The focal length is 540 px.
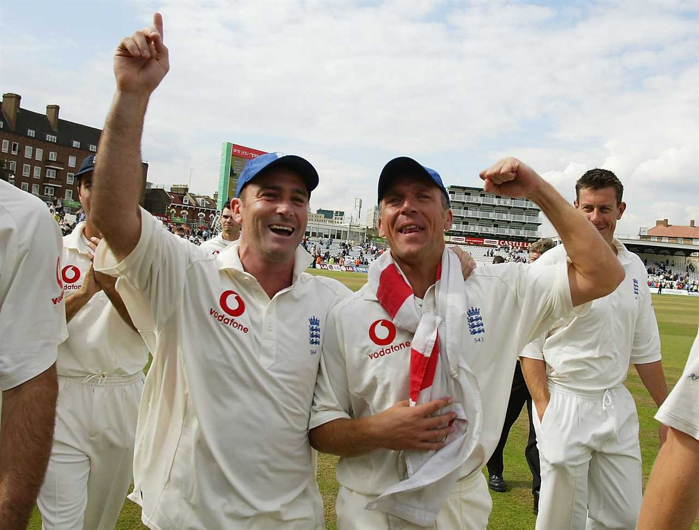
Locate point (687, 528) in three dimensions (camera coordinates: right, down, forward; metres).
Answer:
(0.96, 0.75, 1.55)

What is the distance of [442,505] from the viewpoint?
7.75ft

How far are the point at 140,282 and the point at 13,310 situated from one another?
0.62m

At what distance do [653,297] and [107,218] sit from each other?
160ft

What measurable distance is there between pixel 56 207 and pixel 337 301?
71220 millimetres

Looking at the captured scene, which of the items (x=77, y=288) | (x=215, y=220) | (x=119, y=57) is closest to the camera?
(x=119, y=57)

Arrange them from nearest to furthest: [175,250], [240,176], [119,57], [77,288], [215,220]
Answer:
[119,57] < [175,250] < [240,176] < [77,288] < [215,220]

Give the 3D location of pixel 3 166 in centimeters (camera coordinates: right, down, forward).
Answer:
(-146, -41, 229)

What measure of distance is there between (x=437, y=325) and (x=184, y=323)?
116cm

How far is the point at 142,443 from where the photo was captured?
2.64 meters

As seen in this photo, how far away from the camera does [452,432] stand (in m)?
2.41

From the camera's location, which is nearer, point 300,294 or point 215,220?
point 300,294

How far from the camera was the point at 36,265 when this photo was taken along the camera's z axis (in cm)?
181

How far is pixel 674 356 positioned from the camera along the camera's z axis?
1388cm

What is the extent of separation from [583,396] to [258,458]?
2787 mm

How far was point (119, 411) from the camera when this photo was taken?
12.5 feet

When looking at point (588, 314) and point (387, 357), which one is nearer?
point (387, 357)

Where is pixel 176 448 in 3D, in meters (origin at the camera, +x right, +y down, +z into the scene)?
(-0.77, 0.82, 2.44)

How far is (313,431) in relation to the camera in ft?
8.44

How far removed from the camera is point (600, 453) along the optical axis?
4059 mm

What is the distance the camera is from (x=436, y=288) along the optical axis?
2654 mm

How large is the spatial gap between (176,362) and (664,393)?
3870 mm

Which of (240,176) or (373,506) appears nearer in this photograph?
(373,506)
